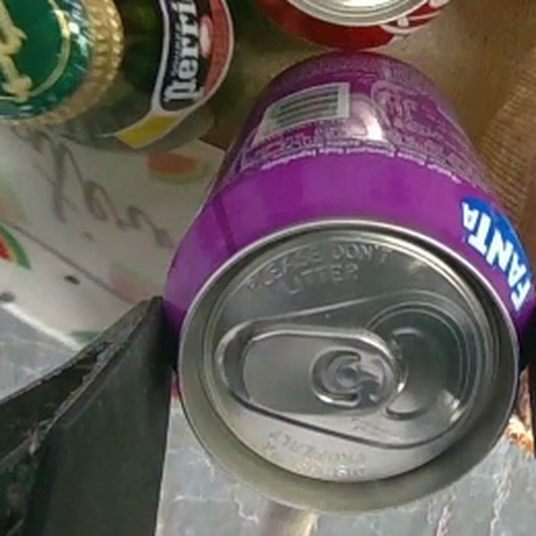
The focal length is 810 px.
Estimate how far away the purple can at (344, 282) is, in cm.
13.4
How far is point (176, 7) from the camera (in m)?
0.176
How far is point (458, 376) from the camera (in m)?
0.131
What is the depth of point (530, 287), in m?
0.137
